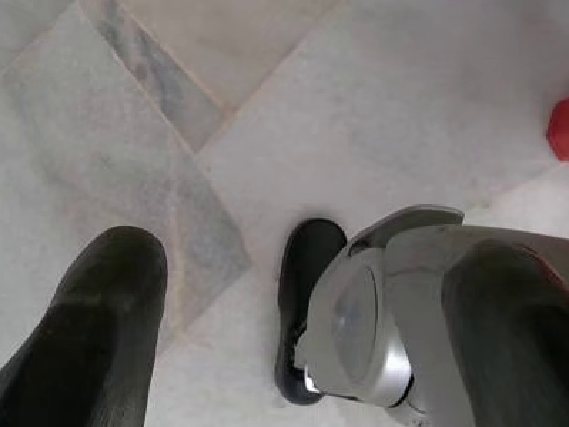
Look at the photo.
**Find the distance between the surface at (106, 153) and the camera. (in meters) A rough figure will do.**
0.62 m

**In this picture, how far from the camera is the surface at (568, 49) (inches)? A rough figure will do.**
26 in

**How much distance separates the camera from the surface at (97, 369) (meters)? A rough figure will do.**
0.06 m

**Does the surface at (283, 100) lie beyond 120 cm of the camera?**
no

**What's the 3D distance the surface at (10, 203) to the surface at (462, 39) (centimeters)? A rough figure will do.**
51 cm

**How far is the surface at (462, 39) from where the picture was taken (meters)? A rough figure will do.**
0.64 m

